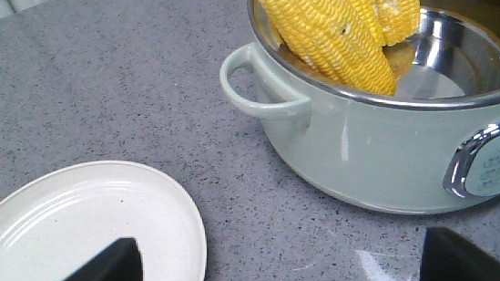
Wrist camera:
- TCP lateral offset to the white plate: 178 millimeters to the left
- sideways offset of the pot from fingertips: 115 millimeters to the right
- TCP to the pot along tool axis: 141 millimeters
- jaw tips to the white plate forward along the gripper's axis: 230 millimeters
